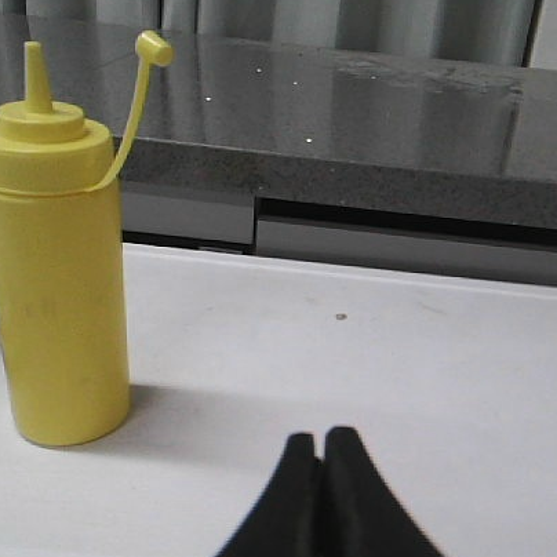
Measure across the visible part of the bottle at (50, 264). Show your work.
True span ≈ 17.5 cm
Edge pixels: (29, 441), (70, 104)
Span in pixels = √((70 − 29)² + (441 − 104)²) = 339 px
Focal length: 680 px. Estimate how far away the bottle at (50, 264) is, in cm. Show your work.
Depth = focal length × true span ÷ span in pixels = 680 × 17.5 ÷ 339 = 35.1 cm
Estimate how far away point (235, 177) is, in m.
0.559
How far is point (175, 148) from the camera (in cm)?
55.2
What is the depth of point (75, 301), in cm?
32.6
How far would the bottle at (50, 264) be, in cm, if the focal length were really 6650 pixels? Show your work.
Depth = focal length × true span ÷ span in pixels = 6650 × 17.5 ÷ 339 = 343.3 cm
